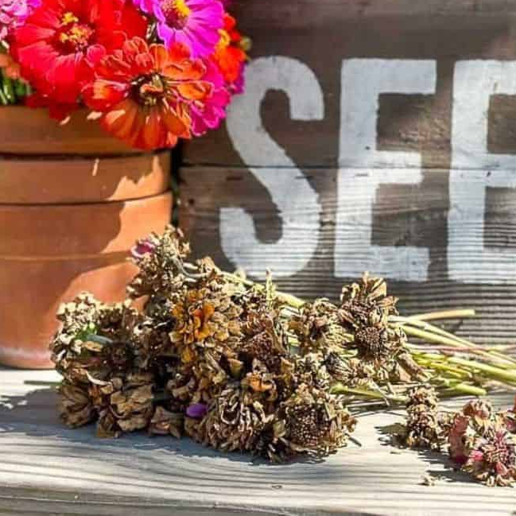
Need depth of the clay pot rim seen at (49, 177) from the camera. No need to be exact.
=> Maybe 105 centimetres.
